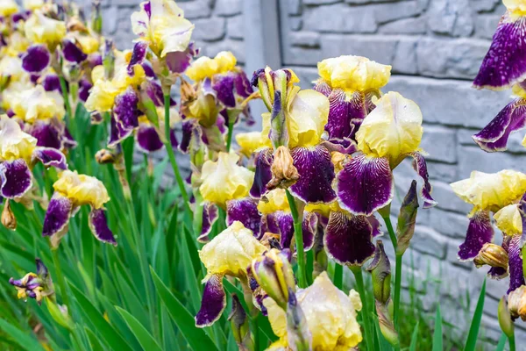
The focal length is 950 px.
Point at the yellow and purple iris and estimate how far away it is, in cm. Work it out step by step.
Position in the image: (224, 264)
Edge pixels: (199, 326), (244, 226)
Apparent size = sqrt((244 - 199)^2 + (326 - 226)^2) = 110 px
Real size: about 11.7 cm
Distance = focal length * real size / apparent size = 950 * 11.7 / 110 = 101.0 cm
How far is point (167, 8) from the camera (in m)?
1.40
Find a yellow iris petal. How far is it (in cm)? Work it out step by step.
Position in the image: (391, 128)
Edge pixels: (370, 155), (413, 101)
Apparent size = sqrt((413 - 370)^2 + (155 - 101)^2) = 69 px
Real size: about 6.9 cm
Distance = focal length * real size / apparent size = 950 * 6.9 / 69 = 95.0 cm
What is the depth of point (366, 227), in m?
0.96
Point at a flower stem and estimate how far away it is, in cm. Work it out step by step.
Position in the image: (173, 155)
Edge pixels: (165, 94), (188, 212)
Apparent size = sqrt((188 - 165)^2 + (212 - 94)^2) = 120 px
Real size: about 18.0 cm
Distance = focal length * real size / apparent size = 950 * 18.0 / 120 = 142.5 cm
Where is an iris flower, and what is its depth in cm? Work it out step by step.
Position in the image: (383, 156)
Edge pixels: (357, 214), (408, 99)
Apparent size = sqrt((408 - 357)^2 + (214 - 99)^2) = 126 px
Real size: about 12.5 cm
Distance = focal length * real size / apparent size = 950 * 12.5 / 126 = 94.2 cm
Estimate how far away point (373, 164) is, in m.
0.94
